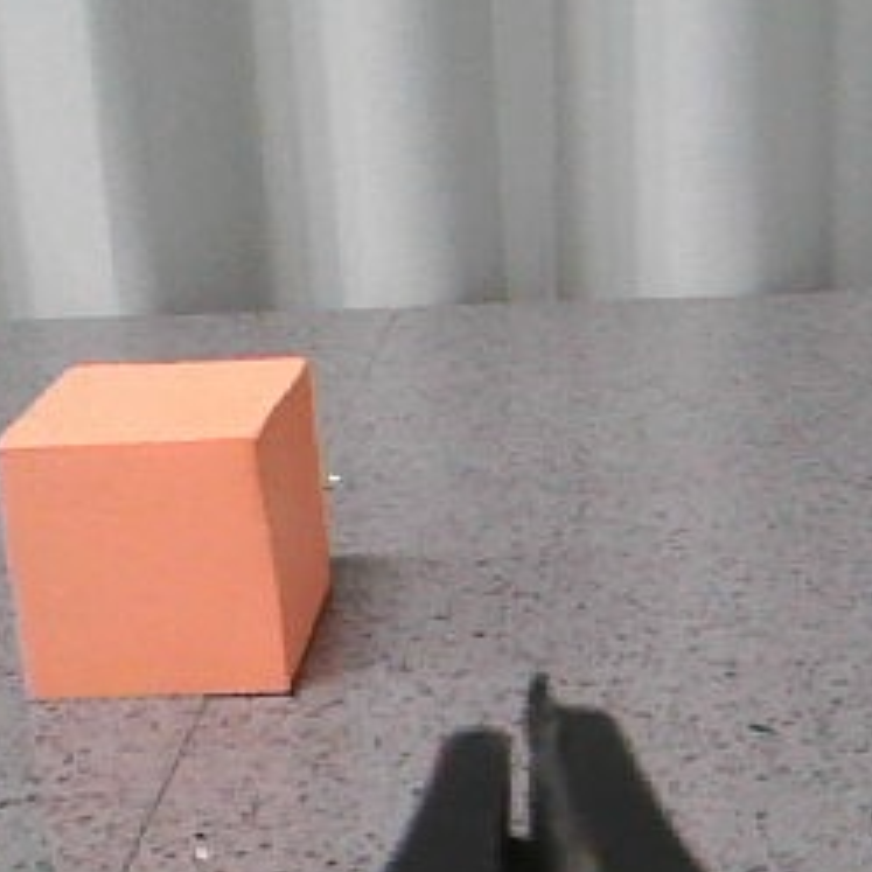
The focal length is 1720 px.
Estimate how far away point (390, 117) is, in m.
0.700
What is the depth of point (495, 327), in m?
0.676
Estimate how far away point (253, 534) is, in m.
0.381
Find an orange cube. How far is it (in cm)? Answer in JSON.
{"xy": [169, 523], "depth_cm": 38.1}
